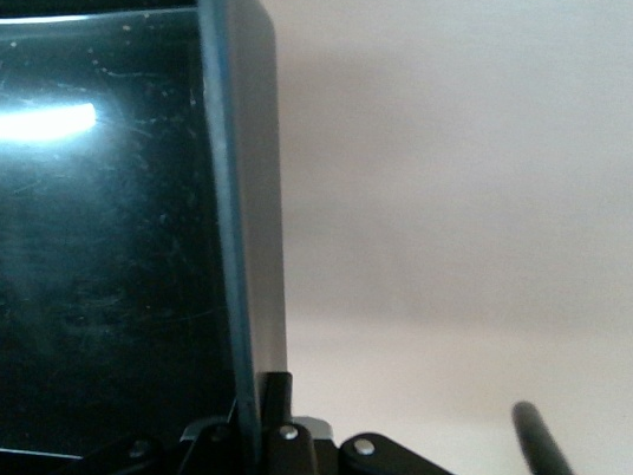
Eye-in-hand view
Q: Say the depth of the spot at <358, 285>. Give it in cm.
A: Roughly 38.9 cm.
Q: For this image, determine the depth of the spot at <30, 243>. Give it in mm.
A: Roughly 209 mm.
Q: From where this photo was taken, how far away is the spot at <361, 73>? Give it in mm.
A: Roughly 320 mm.
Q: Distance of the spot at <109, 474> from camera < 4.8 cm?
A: Nope.
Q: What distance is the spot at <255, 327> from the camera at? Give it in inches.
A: Roughly 4.8 in.
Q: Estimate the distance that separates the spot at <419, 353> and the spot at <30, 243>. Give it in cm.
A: Roughly 31.7 cm.
